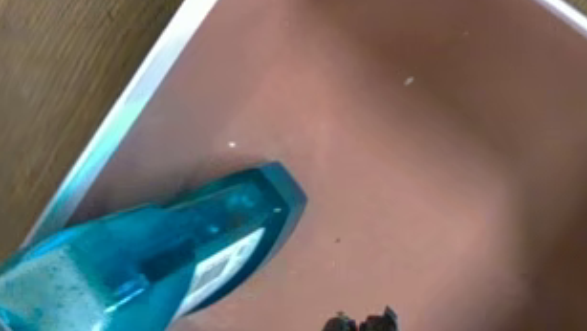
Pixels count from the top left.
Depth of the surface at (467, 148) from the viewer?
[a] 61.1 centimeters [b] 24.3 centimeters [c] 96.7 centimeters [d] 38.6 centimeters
b
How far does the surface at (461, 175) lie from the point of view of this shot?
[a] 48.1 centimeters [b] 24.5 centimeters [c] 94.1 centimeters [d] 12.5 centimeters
b
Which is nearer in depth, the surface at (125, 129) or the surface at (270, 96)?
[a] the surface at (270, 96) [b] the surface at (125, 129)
b
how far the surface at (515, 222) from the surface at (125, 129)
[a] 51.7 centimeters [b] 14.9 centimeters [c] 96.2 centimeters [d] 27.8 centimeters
b
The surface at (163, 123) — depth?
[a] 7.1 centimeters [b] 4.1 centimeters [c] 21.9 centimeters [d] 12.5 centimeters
c
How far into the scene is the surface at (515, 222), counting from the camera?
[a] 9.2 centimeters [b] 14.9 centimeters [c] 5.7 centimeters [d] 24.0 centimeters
d
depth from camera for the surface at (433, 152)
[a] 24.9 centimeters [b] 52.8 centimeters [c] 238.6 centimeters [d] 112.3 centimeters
a
